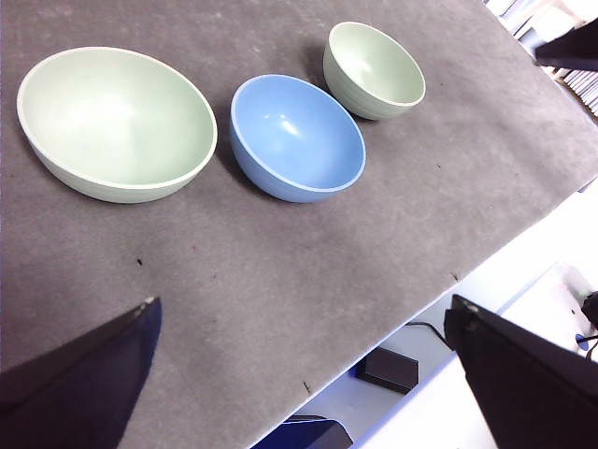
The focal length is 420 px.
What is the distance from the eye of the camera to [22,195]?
0.311 meters

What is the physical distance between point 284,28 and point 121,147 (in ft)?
1.016

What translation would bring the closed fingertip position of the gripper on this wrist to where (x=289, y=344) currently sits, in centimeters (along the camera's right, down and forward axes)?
(-1.3, 6.9, 20.9)

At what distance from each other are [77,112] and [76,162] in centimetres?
4.4

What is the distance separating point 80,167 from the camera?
335 mm

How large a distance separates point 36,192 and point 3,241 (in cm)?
4.5

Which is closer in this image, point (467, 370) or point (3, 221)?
point (467, 370)

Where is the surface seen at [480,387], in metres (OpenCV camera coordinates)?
(0.047, 0.044, 0.114)

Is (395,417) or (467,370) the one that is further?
(395,417)

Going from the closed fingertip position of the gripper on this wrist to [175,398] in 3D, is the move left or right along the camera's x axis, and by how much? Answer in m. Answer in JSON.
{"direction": "left", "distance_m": 0.088}

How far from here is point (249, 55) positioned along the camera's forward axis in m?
0.507

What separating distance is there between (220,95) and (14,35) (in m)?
0.189

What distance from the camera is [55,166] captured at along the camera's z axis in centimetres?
27.8

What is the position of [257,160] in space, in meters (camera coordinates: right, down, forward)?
(-0.041, -0.055, 0.358)

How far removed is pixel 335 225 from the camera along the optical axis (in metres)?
0.428

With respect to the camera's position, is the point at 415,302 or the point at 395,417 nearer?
the point at 395,417

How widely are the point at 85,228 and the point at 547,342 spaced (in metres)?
0.311

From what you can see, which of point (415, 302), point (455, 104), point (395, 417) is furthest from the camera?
point (455, 104)

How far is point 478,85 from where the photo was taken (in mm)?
730

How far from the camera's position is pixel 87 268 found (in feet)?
0.998

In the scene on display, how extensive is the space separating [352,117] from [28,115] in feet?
1.160

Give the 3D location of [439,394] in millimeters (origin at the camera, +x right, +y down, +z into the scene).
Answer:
(123, 156, 393)

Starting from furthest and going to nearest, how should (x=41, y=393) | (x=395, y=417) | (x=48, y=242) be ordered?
(x=395, y=417)
(x=48, y=242)
(x=41, y=393)

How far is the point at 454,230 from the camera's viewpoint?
19.88 inches

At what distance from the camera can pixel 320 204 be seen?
0.435m

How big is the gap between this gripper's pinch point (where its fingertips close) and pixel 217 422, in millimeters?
200

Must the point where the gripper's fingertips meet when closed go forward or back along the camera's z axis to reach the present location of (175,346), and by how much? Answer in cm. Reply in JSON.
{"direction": "forward", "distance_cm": 17.1}
